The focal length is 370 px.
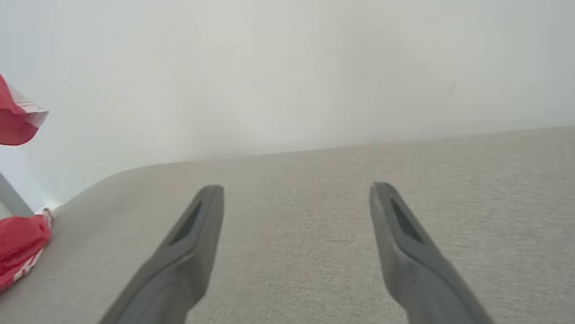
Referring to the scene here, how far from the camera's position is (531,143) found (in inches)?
12.25

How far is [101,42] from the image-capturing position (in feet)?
2.366

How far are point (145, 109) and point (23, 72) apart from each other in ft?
1.188

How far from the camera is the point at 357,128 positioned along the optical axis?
0.576 m

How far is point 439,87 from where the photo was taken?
49.2cm

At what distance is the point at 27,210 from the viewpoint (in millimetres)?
1119

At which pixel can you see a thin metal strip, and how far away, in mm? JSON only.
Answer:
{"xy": [0, 187], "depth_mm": 1051}

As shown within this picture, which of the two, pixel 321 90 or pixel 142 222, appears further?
pixel 321 90

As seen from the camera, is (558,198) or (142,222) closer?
(558,198)

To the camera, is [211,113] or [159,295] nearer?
[159,295]

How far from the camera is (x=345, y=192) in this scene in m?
0.328

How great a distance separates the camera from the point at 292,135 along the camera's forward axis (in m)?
0.636

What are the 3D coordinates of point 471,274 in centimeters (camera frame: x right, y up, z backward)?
(10.9, -6.6, -20.4)

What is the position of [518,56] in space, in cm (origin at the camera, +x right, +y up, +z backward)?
(28.4, 13.0, -43.3)

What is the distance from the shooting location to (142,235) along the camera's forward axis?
15.35 inches

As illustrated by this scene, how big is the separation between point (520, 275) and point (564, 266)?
0.081 feet

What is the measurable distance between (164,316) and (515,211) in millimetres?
244

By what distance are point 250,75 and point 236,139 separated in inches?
5.17
